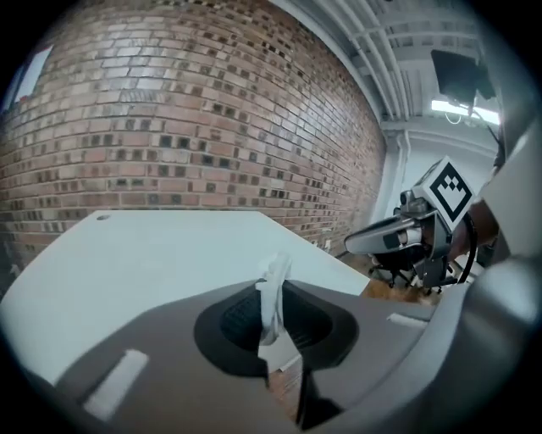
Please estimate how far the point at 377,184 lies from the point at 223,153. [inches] Roughly 113.1 inches.
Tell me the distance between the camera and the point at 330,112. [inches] I'd say 32.5 inches.
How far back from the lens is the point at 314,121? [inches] The depth is 30.1 inches.
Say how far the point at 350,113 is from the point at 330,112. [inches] Around 16.3 inches.
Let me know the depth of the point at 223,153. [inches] Roughly 21.1 inches from the viewpoint.
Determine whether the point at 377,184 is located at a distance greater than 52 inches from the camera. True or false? true
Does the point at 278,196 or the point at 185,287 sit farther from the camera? The point at 278,196, it's more distant.
